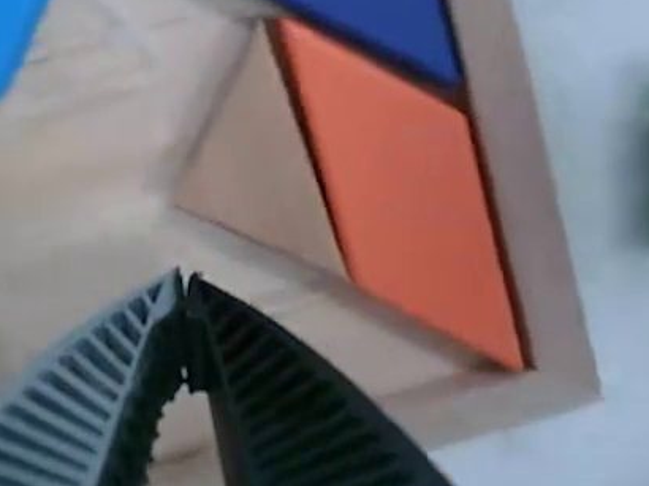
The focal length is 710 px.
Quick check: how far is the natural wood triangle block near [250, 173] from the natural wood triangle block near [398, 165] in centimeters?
Approximately 2.4 cm.
